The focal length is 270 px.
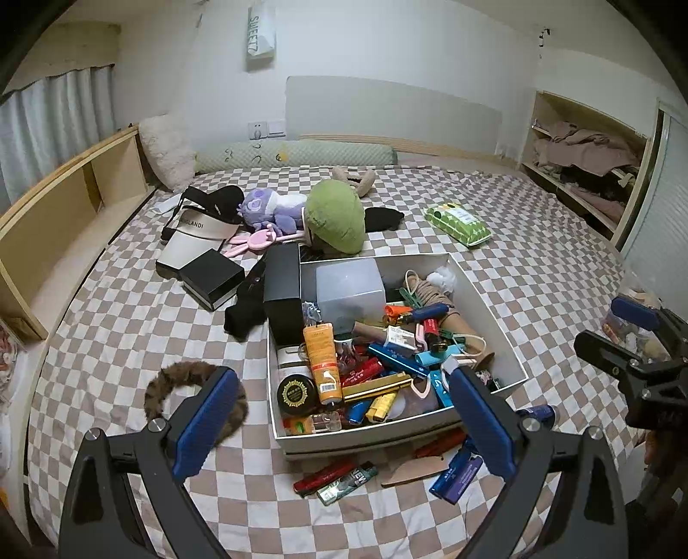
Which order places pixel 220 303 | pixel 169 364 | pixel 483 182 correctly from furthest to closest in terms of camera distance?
1. pixel 483 182
2. pixel 220 303
3. pixel 169 364

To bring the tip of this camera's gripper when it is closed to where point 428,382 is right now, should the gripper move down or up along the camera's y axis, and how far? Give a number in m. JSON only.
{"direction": "down", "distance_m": 0.068}

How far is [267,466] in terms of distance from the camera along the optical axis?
28.1 cm

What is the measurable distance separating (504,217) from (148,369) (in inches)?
43.69

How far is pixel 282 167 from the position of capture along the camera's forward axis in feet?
3.201

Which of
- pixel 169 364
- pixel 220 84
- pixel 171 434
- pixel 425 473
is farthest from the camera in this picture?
pixel 220 84

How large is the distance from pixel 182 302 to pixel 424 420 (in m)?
0.482

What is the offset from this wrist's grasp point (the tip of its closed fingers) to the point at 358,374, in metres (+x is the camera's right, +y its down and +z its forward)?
(0.020, 0.057, 0.164)

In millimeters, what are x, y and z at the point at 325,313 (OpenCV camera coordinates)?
(-21, 26, 361)

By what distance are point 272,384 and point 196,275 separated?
318 millimetres

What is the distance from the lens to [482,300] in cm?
35.5

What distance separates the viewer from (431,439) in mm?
316

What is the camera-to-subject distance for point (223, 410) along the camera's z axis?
9.3cm

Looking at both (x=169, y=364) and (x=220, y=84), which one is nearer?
(x=169, y=364)

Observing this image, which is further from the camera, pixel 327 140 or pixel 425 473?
pixel 327 140

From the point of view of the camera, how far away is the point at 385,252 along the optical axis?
24.07 inches

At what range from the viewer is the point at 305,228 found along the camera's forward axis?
554 millimetres

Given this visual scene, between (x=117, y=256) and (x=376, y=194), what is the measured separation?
83.8 cm

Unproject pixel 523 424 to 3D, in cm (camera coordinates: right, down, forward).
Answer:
(6.0, 4.2, 6.4)

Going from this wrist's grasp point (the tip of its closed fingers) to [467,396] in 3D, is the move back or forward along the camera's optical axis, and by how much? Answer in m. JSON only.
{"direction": "back", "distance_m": 0.039}

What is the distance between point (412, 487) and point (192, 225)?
0.646 m

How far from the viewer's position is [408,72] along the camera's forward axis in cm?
86.9

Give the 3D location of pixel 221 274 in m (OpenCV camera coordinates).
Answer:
(-0.233, -0.040, 0.477)

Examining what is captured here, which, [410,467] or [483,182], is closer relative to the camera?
[410,467]

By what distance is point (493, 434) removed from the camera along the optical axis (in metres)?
0.068

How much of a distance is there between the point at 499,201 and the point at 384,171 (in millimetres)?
503

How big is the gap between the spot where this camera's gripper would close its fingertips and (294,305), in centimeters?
17.6
